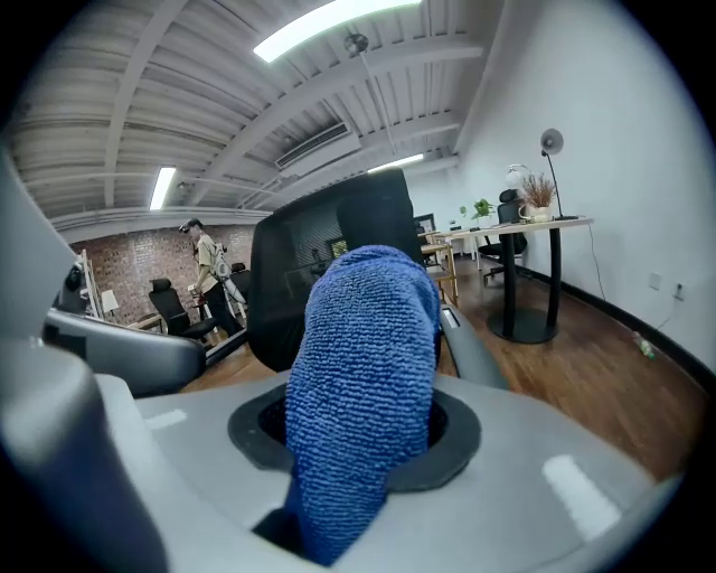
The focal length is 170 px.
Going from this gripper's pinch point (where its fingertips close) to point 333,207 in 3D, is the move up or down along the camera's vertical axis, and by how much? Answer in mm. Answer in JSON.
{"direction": "up", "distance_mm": 240}

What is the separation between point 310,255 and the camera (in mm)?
407

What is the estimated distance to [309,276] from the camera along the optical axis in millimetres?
401

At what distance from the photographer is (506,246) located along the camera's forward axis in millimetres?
824

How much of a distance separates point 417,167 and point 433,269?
340.9 centimetres

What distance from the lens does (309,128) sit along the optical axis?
213.6cm

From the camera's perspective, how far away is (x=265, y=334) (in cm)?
40.9

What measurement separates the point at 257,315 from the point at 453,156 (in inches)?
186.50

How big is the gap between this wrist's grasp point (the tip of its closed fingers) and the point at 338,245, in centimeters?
30.6

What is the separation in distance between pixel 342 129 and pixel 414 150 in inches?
89.10

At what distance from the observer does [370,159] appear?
346.6 centimetres

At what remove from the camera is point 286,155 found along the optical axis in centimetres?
240.1

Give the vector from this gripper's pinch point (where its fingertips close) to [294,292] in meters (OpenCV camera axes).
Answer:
(-0.138, -0.029, 0.297)

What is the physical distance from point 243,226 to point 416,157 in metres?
4.641

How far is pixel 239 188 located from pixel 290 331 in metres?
4.125

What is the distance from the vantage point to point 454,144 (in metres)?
2.794

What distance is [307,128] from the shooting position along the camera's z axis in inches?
83.73

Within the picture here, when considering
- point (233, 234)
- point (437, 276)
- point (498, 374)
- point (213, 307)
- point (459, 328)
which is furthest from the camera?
point (233, 234)

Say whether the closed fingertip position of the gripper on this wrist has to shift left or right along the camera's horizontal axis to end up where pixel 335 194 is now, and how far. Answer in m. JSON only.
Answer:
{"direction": "left", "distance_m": 0.041}

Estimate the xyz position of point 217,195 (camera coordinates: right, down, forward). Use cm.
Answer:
(-297.1, -191.0, 285.2)

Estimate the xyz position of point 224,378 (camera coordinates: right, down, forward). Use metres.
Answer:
(-1.313, 0.976, 1.329)

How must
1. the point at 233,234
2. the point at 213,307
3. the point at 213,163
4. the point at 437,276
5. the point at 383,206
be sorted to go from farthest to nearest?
the point at 233,234, the point at 213,163, the point at 213,307, the point at 437,276, the point at 383,206

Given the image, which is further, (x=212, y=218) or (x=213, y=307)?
(x=212, y=218)

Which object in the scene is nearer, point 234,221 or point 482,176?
point 482,176

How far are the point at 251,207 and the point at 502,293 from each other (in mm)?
5409

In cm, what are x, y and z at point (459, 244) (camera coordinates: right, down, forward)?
(274.2, -99.6, 393.5)

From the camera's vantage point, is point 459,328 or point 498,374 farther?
point 459,328
